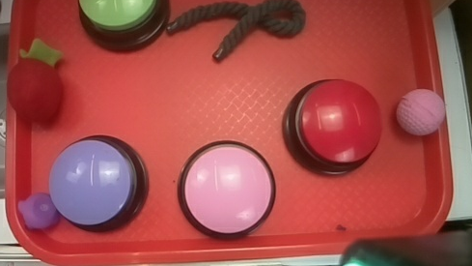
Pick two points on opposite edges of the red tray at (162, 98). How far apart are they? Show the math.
Real size ≈ 42.5 cm
Opposite edges: (8, 112), (442, 91)
Size in the image = √((442 - 8)² + (112 - 91)²) = 435 px
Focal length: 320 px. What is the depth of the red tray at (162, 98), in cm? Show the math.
Depth = focal length × real size / size in the image = 320 × 42.5 / 435 = 31.3 cm
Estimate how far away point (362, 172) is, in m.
0.309
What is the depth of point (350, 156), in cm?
28.1
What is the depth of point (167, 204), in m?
0.306
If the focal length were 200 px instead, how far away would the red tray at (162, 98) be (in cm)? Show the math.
Depth = focal length × real size / size in the image = 200 × 42.5 / 435 = 19.5 cm
